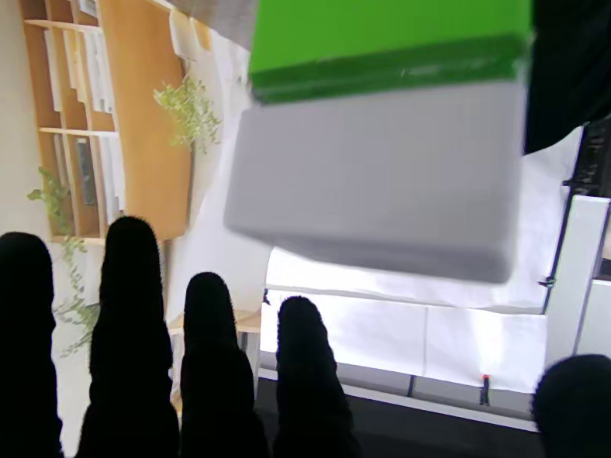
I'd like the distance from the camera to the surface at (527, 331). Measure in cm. Looks like 174.9 centimeters.
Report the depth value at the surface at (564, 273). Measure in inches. Close to 154.3 inches.
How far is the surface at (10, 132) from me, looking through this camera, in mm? Close to 353 millimeters.
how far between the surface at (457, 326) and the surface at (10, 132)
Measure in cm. It comes to 172.2 centimeters.
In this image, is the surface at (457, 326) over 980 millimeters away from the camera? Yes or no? Yes.
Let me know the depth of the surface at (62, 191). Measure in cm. Roughly 39.9 centimeters.
